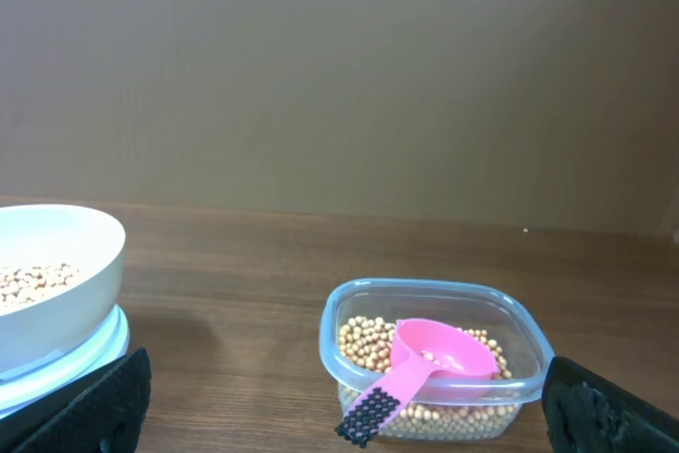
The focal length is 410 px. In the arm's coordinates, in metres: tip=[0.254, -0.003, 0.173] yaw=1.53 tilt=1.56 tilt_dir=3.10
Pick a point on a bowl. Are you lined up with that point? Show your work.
Bowl: pixel (38, 307)
Going straight down, the gripper lands: below the picture
Error right in the picture ≈ -0.180 m
Error up in the picture ≈ 0.125 m
Picture right, in the arm's axes = (cos(yaw), sin(yaw)) = (cos(1.53), sin(1.53)) = (0.041, 0.999)
Picture up, in the arm's axes = (-sin(yaw), cos(yaw)) = (-0.999, 0.041)
Move = error right × picture right + error up × picture up = -0.180 × (0.041, 0.999) + 0.125 × (-0.999, 0.041) = (-0.132, -0.175) m
Goal = tip + move = (0.254, -0.003) + (-0.132, -0.175) = (0.122, -0.178) m
Distance to move = √((-0.132)² + (-0.175)²) = 0.219 m
Lined up (within 0.02 m)? 0.219 ≥ 0.02, so no
